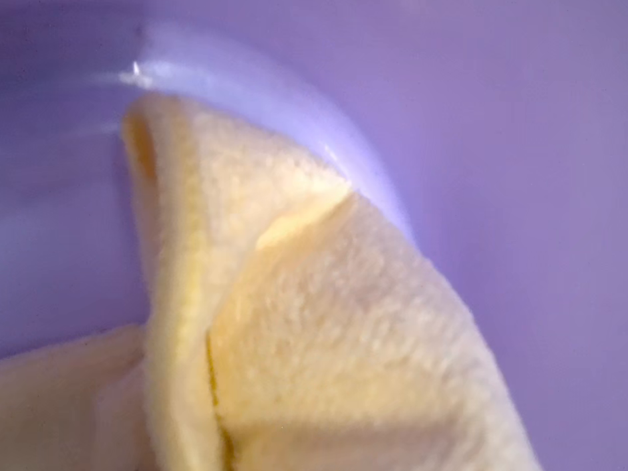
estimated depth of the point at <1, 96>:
3.9 inches
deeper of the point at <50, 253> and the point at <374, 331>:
the point at <50, 253>
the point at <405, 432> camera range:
2.5 inches
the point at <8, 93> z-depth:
3.9 inches
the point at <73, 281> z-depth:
4.2 inches
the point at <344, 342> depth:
2.6 inches
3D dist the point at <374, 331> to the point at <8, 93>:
3.8 inches
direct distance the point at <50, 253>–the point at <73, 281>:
0.3 inches
